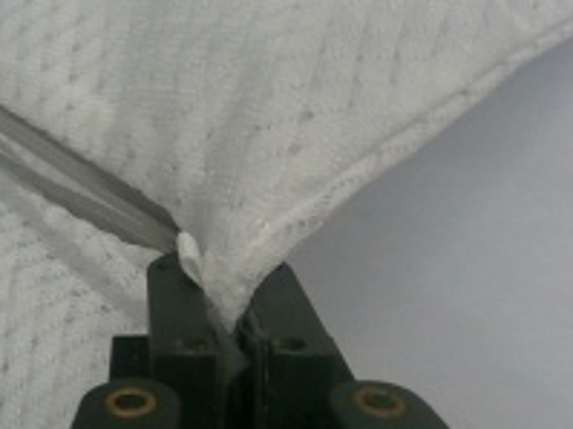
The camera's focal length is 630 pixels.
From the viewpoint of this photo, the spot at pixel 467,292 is 161 mm away.
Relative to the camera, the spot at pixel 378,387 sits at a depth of 77 mm.
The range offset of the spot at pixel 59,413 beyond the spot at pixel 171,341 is 48 mm.
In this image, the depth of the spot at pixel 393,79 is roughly 127 mm.
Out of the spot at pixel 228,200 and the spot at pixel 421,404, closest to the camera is the spot at pixel 421,404.
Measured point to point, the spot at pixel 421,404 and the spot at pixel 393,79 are 70 mm apart.
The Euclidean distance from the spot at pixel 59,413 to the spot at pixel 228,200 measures 62 mm.
